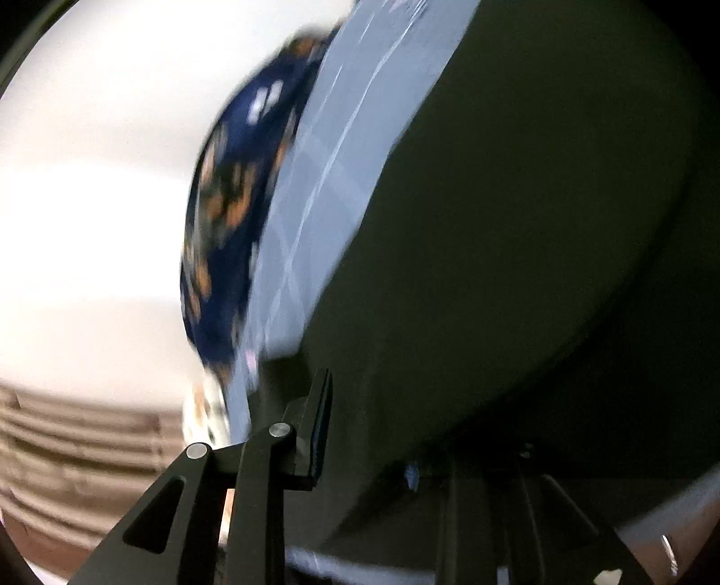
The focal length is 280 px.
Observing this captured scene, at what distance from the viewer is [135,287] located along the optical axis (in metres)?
0.609

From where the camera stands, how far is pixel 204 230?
1.437 ft

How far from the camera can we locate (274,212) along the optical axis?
1.305ft

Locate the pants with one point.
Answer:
(518, 225)

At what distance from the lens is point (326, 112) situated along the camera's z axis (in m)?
0.267

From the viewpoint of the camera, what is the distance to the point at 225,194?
39.9cm

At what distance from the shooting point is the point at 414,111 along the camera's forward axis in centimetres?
13.7

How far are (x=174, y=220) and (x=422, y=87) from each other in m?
0.640

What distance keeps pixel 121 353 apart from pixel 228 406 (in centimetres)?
47.8

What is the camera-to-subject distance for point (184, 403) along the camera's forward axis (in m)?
1.058

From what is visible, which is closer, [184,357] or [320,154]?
[320,154]

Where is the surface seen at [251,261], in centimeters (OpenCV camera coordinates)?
(-19.5, -8.2, 47.7)

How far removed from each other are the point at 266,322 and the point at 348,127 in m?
0.288

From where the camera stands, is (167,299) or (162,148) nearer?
(162,148)

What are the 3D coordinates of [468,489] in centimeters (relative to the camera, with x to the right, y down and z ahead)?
(2.7, 4.6, 5.4)

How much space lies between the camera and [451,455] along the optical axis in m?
0.069

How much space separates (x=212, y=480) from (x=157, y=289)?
79.9cm

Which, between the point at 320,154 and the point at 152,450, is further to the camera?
the point at 152,450
